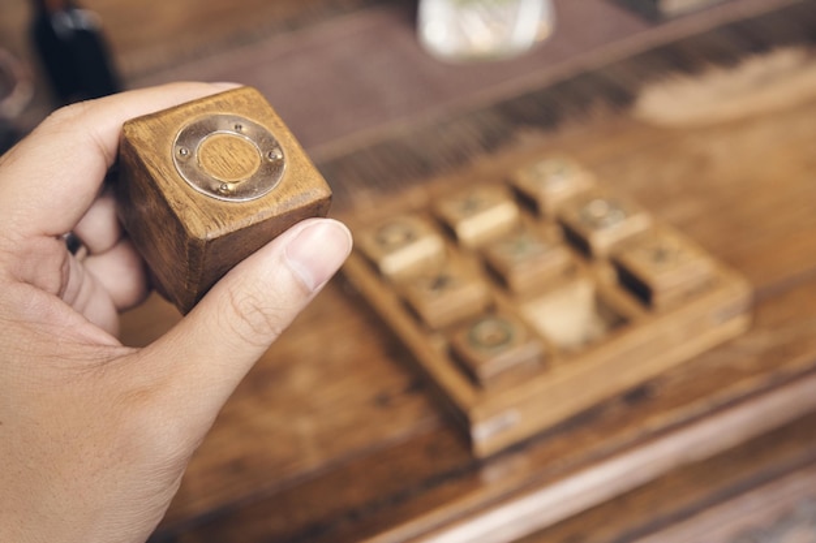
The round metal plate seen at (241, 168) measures 26 millimetres across.
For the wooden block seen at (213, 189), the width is 40 millimetres.
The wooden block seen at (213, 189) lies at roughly 334 millimetres from the camera.
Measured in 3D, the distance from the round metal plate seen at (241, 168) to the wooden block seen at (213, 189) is 9 millimetres.
